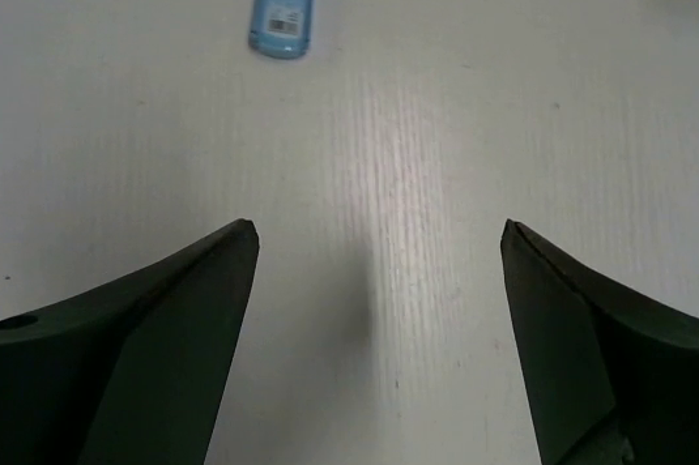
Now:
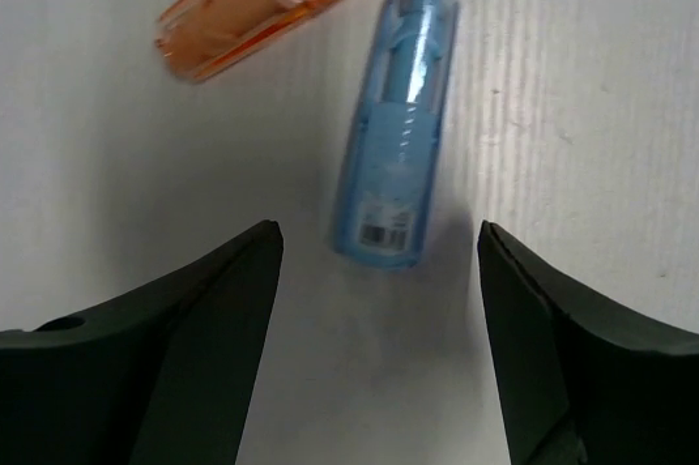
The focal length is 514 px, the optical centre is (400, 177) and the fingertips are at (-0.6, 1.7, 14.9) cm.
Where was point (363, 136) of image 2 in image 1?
out of view
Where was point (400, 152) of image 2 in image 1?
out of view
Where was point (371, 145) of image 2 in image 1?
out of view
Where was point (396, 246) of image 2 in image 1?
[292, 33]
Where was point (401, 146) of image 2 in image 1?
out of view
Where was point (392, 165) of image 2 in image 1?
out of view
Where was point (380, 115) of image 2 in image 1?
out of view
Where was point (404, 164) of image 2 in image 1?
out of view
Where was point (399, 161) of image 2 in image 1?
out of view
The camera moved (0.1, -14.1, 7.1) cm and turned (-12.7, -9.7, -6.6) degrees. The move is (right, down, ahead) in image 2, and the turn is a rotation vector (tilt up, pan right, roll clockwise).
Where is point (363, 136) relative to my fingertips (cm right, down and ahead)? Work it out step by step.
Match in image 1: out of view, so can't triangulate
Depth ≈ 14.9 cm
Right of the camera = (x - centre x) × depth / focal length = (363 - 400) × 14.9 / 514 = -1.1 cm
Down from the camera = (y - centre y) × depth / focal length = (136 - 177) × 14.9 / 514 = -1.2 cm
Offset = (right, down, depth) - fingertips = (-1.1, -1.2, 14.9) - (-0.6, 1.7, 14.9) = (-0.5, -2.9, 0.0) cm
Would closing now pinch that exact spot? no
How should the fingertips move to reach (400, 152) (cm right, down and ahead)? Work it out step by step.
Match in image 1: out of view, so can't triangulate
Depth ≈ 14.8 cm
Right of the camera = (x - centre x) × depth / focal length = (400 - 400) × 14.8 / 514 = 0.0 cm
Down from the camera = (y - centre y) × depth / focal length = (152 - 177) × 14.8 / 514 = -0.7 cm
Offset = (right, down, depth) - fingertips = (0.0, -0.7, 14.8) - (-0.6, 1.7, 14.9) = (0.6, -2.4, -0.1) cm
Would closing now pinch that exact spot? no
